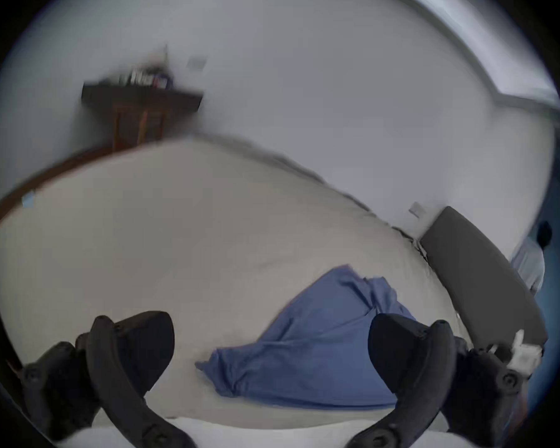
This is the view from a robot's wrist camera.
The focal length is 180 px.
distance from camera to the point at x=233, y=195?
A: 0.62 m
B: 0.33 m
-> A: 0.62 m
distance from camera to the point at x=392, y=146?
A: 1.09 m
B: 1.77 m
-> A: 1.09 m
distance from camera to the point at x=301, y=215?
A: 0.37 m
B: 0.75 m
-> B: 0.75 m
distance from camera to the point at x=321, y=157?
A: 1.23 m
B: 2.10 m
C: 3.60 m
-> A: 1.23 m
